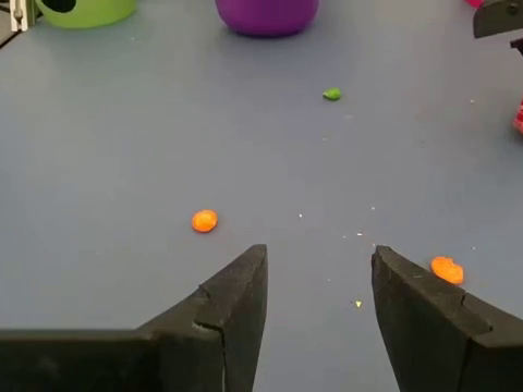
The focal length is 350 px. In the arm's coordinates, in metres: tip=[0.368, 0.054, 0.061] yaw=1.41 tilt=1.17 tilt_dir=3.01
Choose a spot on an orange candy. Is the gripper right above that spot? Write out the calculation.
Orange candy: pixel (204, 222)
Going straight down, the gripper lands at: (323, 349)
Error right in the picture ≈ -0.063 m
Error up in the picture ≈ 0.070 m
Picture right, in the arm's axes = (cos(yaw), sin(yaw)) = (cos(1.41), sin(1.41)) = (0.160, 0.987)
Picture up, in the arm's axes = (-sin(yaw), cos(yaw)) = (-0.987, 0.160)
Move = error right · picture right + error up · picture up = -0.063 · (0.160, 0.987) + 0.070 · (-0.987, 0.160) = (-0.079, -0.051) m
Goal = tip + move = (0.368, 0.054) + (-0.079, -0.051) = (0.289, 0.003) m
Length of the move = √((-0.079)² + (-0.051)²) = 0.094 m
Lined up (within 0.02 m)? 0.094 ≥ 0.02, so no
